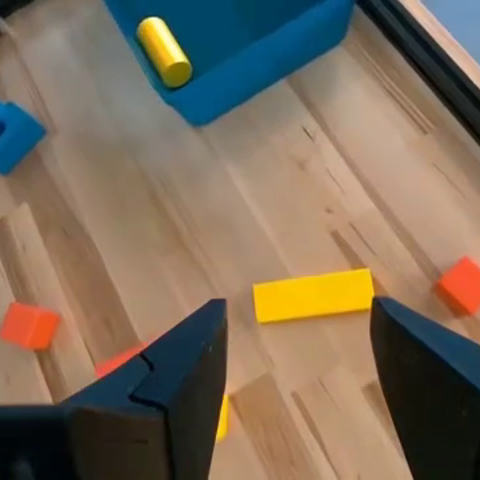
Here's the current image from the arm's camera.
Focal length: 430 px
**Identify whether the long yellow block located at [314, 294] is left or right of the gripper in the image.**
right

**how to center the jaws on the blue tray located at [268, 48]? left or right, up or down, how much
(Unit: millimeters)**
left: 7 / up: 78

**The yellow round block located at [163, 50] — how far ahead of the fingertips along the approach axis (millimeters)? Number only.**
329

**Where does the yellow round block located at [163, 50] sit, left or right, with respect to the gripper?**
left

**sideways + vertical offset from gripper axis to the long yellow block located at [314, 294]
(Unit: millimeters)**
right: 28 / down: 97

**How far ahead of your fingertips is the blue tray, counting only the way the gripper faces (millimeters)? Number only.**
278

